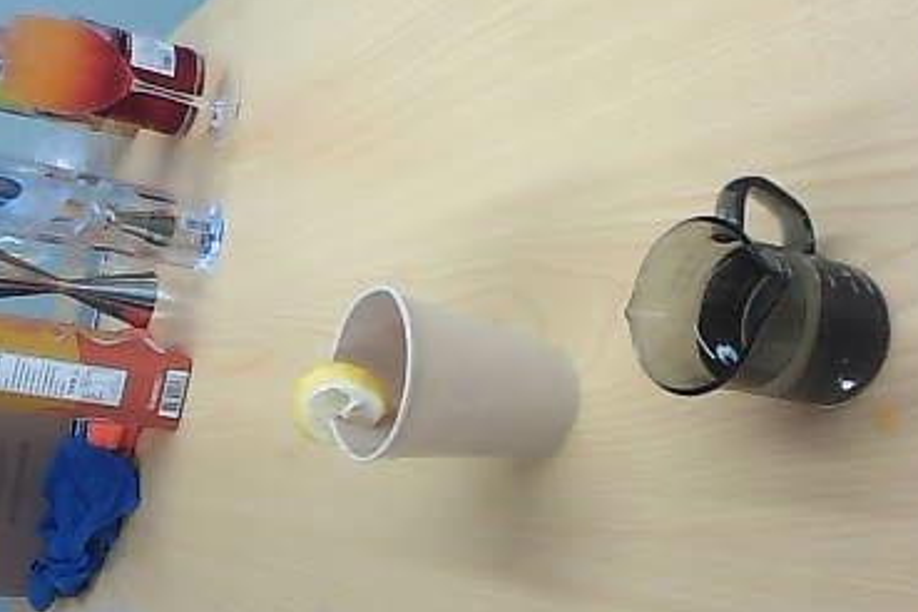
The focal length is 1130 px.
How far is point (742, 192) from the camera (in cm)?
38.3
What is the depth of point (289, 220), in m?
0.85
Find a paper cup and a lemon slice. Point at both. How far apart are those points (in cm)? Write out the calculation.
Paper cup: pixel (476, 386), depth ≈ 47.6 cm
Lemon slice: pixel (339, 391), depth ≈ 50.7 cm
Gap across the image ≈ 5.8 cm
Depth gap = 50.7 − 47.6 = 3.1 cm
Distance = √(gap across the image² + depth gap²) = √(5.8² + 3.1²) = 6.6 cm
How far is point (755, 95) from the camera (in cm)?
44.9
